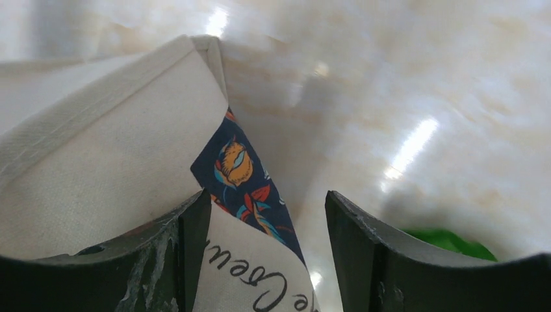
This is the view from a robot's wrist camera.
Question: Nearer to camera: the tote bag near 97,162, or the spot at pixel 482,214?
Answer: The tote bag near 97,162, it seems.

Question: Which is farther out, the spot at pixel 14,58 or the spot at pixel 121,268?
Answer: the spot at pixel 14,58

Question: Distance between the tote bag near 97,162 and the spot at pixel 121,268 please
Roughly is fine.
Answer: approx 9 cm

